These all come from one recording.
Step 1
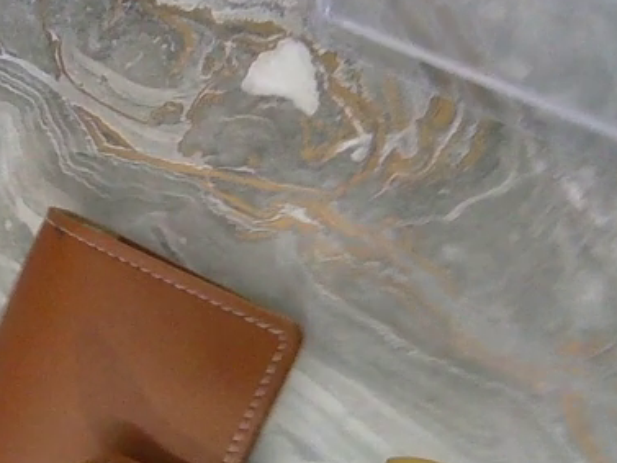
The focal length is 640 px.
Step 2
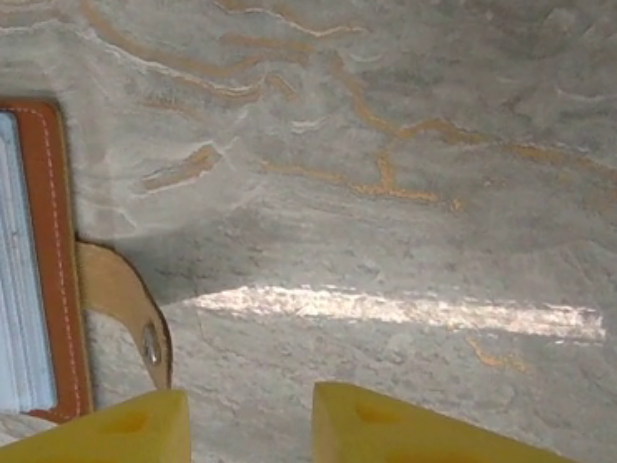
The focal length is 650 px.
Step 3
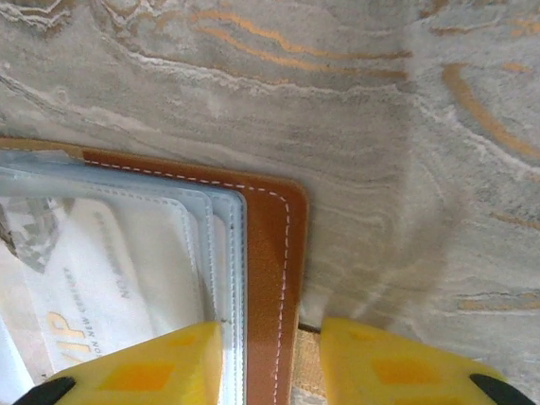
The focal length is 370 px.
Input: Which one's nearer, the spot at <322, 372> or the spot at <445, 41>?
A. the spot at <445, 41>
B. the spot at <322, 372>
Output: A
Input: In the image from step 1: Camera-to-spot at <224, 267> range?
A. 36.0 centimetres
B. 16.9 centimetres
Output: B
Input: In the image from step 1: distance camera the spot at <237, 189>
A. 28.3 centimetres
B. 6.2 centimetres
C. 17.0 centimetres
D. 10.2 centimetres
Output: C
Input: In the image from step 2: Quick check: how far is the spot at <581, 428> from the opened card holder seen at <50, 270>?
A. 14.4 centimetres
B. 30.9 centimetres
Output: A
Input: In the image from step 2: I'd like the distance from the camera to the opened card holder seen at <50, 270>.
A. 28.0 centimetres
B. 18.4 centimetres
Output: B
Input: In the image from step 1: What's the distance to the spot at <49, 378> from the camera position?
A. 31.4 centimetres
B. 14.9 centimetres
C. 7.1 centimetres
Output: B
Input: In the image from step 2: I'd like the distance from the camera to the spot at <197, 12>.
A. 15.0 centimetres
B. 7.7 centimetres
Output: A
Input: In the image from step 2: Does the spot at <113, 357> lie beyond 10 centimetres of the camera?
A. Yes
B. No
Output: A
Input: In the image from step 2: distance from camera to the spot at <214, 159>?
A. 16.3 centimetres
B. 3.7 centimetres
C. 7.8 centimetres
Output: A
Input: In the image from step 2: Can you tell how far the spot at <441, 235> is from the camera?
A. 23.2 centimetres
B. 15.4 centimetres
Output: B
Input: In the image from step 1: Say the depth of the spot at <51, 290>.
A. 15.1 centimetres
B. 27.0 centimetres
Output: A
